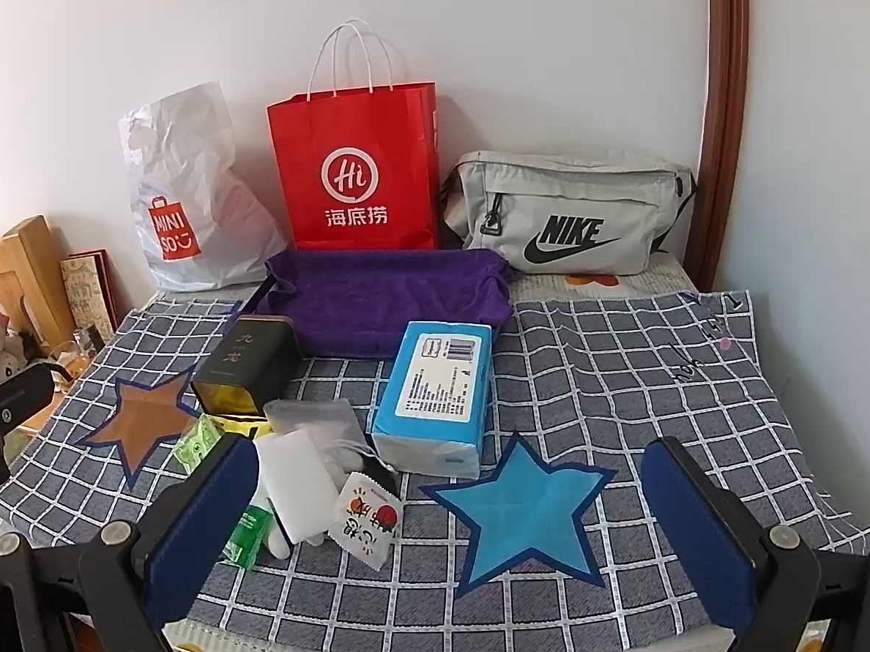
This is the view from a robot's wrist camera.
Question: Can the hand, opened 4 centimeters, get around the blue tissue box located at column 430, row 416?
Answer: Nope.

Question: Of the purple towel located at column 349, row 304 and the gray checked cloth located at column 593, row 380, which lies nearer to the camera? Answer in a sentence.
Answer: Looking at the purple towel located at column 349, row 304 and the gray checked cloth located at column 593, row 380, the camera sits closer to the gray checked cloth.

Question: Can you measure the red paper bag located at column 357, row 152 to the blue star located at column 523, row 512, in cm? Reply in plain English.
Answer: Straight-line distance, the red paper bag located at column 357, row 152 to the blue star located at column 523, row 512: 50.6 centimeters.

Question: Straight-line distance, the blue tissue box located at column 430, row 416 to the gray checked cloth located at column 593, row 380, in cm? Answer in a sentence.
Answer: The blue tissue box located at column 430, row 416 and the gray checked cloth located at column 593, row 380 are 20.0 centimeters apart.

